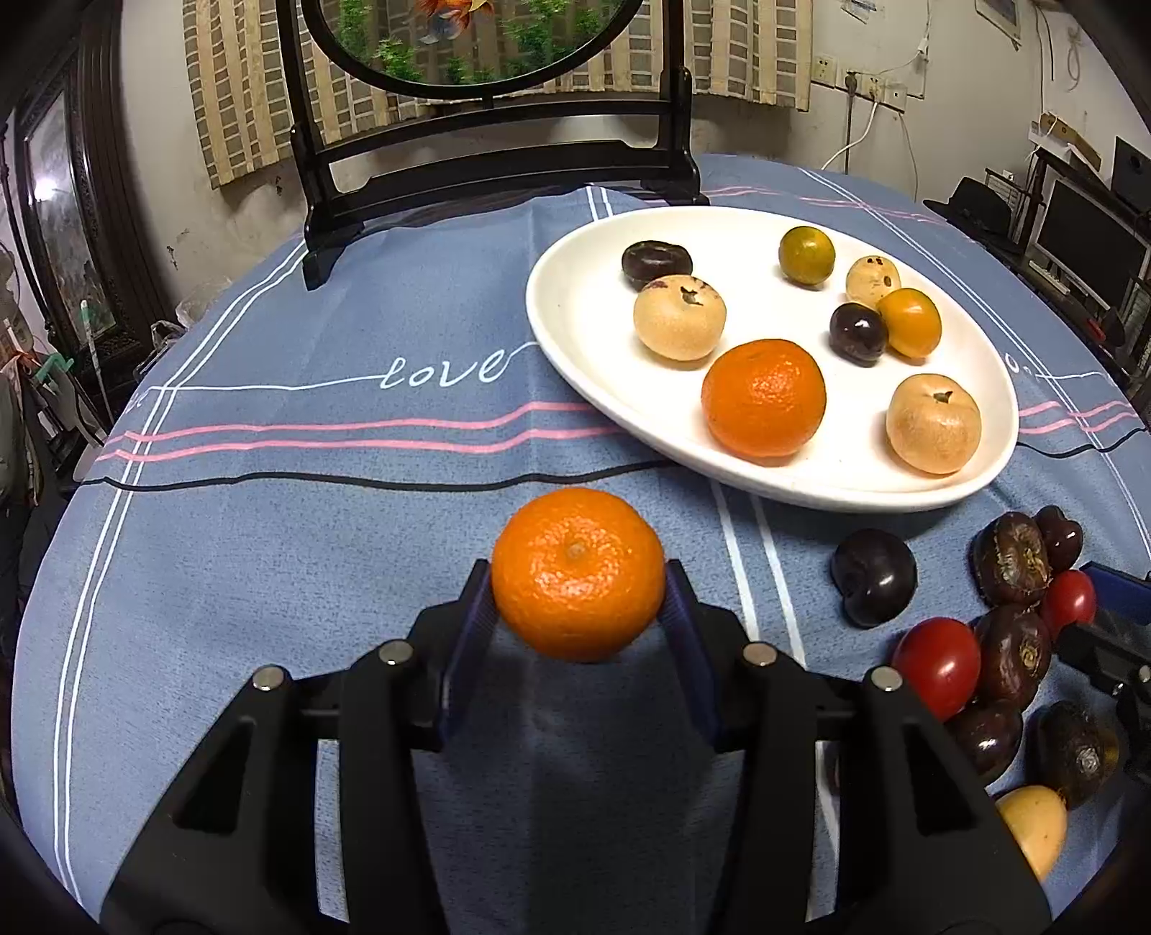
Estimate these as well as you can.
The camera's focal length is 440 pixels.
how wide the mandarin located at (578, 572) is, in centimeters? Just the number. 4.2
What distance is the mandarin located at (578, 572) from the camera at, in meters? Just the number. 0.097
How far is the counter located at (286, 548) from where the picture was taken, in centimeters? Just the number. 13.2
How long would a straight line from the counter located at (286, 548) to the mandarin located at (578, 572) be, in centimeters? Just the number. 11.0
